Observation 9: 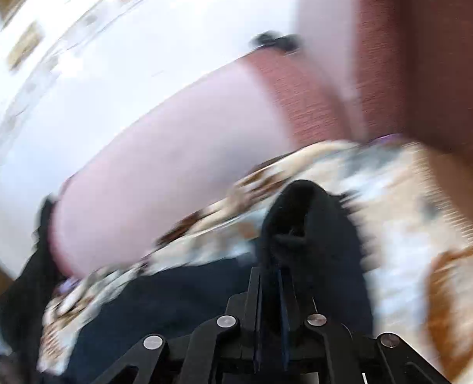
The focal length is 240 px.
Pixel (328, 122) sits 41.6 centimetres from the camera.
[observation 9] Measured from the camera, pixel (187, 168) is 43.7 centimetres away.
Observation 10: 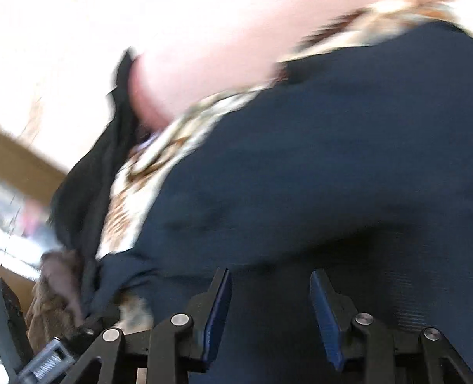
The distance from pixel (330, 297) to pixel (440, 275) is 6.8 centimetres.
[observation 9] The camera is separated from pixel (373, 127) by 37.9 centimetres.
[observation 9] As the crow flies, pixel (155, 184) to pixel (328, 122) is 35.0 centimetres.
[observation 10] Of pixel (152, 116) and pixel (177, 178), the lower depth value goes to pixel (177, 178).
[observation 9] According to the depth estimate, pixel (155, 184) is 44.7 centimetres from the camera.
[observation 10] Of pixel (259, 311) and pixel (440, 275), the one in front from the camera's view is pixel (440, 275).
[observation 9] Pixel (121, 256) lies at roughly 49.4 centimetres from the camera.
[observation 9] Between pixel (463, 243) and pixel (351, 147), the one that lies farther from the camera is pixel (351, 147).
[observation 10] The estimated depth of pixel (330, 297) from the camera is 8.4 centimetres.
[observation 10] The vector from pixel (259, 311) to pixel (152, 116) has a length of 48.5 centimetres.
